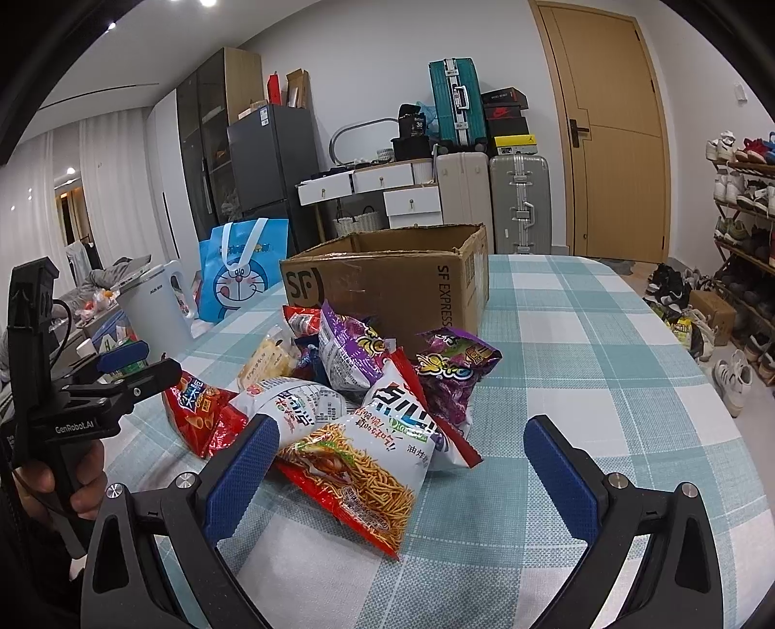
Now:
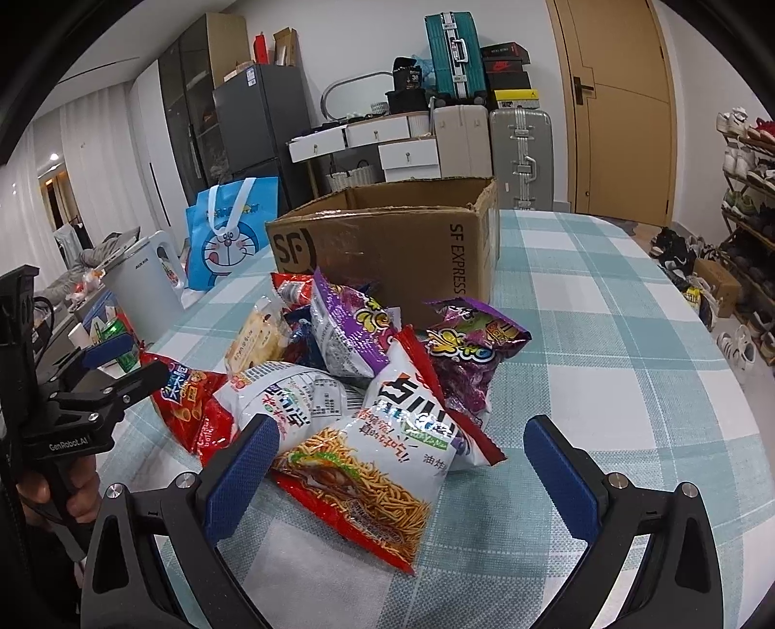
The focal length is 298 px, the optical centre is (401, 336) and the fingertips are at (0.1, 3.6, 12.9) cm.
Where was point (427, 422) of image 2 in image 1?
[411, 419]
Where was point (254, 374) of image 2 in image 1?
[268, 384]
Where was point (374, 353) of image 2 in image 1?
[371, 369]
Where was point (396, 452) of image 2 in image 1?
[384, 442]
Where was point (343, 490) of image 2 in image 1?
[339, 477]
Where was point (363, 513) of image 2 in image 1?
[355, 498]
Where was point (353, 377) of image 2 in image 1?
[353, 390]
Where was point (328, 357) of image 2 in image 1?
[332, 374]
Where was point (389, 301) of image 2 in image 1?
[387, 333]
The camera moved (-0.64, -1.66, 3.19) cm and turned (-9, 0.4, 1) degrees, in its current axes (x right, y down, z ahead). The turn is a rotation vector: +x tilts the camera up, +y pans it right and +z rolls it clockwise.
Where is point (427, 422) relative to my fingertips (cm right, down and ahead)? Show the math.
Same point in image 1: (411, 419)
Lens distortion: small
Without the rotation = (411, 419) rotated by (9, -0.4, -1) degrees = (410, 370)
Parallax in y = 370 - 422 = -52 px
Pixels from centre = 370 - 336 = 34 px
Depth = (focal length * move down - pixels from centre * move ahead) / parallax = (298 * (-1.66) - 34 * 3.19) / (-52) = (-494.68 - 108.46) / (-52) = -603.14 / (-52) = 11.6 cm
Right of the camera: about 1.1 cm
Down from the camera: about 3.5 cm
Offset = (right, down, depth) - fingertips = (1.1, 3.5, 11.6) - (0.1, 3.6, 12.9) = (1.0, -0.1, -1.3) cm
Would the fingertips close on that exact spot? yes
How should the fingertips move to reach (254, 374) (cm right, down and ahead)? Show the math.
Same point in image 1: (268, 384)
Lens distortion: small
Without the rotation = (268, 384) rotated by (9, -0.4, -1) degrees = (268, 339)
Parallax in y = 339 - 374 = -35 px
Pixels from centre = 339 - 336 = 3 px
Depth = (focal length * move down - pixels from centre * move ahead) / parallax = (298 * (-1.66) - 3 * 3.19) / (-35) = (-494.68 - 9.57) / (-35) = -504.25 / (-35) = 14.4 cm
Right of the camera: about -7.8 cm
Down from the camera: about 2.0 cm
Offset = (right, down, depth) - fingertips = (-7.8, 2.0, 14.4) - (0.1, 3.6, 12.9) = (-7.9, -1.6, 1.5) cm
Would the fingertips close on that exact spot? no
